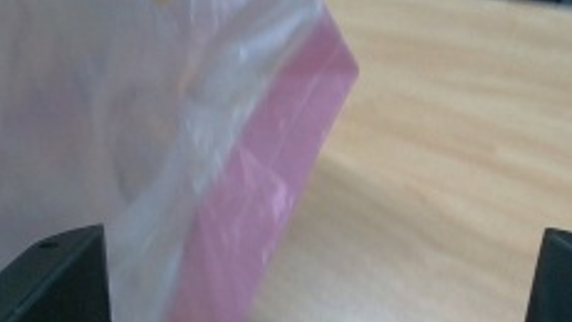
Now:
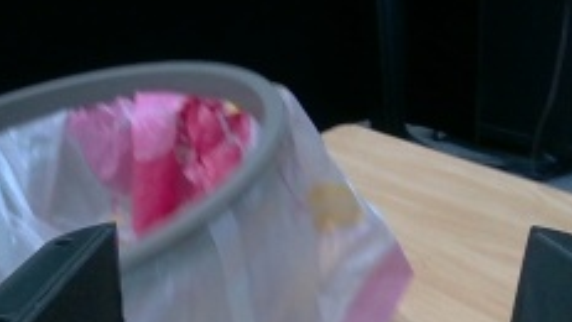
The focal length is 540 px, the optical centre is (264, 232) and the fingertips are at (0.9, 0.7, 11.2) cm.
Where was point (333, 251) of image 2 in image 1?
[210, 21]
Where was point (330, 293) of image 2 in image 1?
[207, 98]
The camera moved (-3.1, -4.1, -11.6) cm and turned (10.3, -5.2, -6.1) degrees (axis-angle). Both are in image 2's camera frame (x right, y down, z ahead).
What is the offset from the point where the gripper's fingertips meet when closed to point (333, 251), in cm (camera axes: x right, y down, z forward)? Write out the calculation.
Match in image 1: (210, 21)
Lens distortion: small
Without the rotation = (210, 21) rotated by (-10.3, 5.2, 6.1) degrees = (277, 125)
Shift in y = 125 − 251 = -126 px
Pixels from centre = 125 − 232 = -107 px
Depth = (focal length × move down − pixels from centre × move ahead) ÷ shift = (540 × (-4.1) − (-107) × (-11.6)) ÷ (-126) = (-2214 − 1241.2) ÷ (-126) = -3455.2 ÷ (-126) = 27.4 cm
Right of the camera = (x − centre x) × depth ÷ focal length = (333 − 264) × 27.4 ÷ 540 = 3.5 cm
Down from the camera = (y − centre y) × depth ÷ focal length = (251 − 232) × 27.4 ÷ 540 = 1.0 cm
From the fingertips = (right, down, depth) − fingertips = (3.5, 1.0, 27.4) − (0.9, 0.7, 11.2) = (2.6, 0.3, 16.2) cm
Between the fingers? no
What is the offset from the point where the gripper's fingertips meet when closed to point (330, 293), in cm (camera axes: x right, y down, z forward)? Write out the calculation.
Match in image 1: (207, 98)
Lens distortion: small
Without the rotation = (207, 98) rotated by (-10.3, 5.2, 6.1) degrees = (266, 195)
Shift in y = 195 − 293 = -98 px
Pixels from centre = 195 − 232 = -37 px
Depth = (focal length × move down − pixels from centre × move ahead) ÷ shift = (540 × (-4.1) − (-37) × (-11.6)) ÷ (-98) = (-2214 − 429.2) ÷ (-98) = -2643.2 ÷ (-98) = 27.0 cm
Right of the camera = (x − centre x) × depth ÷ focal length = (330 − 264) × 27.0 ÷ 540 = 3.3 cm
Down from the camera = (y − centre y) × depth ÷ focal length = (293 − 232) × 27.0 ÷ 540 = 3.0 cm
From the fingertips = (right, down, depth) − fingertips = (3.3, 3.0, 27.0) − (0.9, 0.7, 11.2) = (2.4, 2.3, 15.8) cm
Between the fingers? no
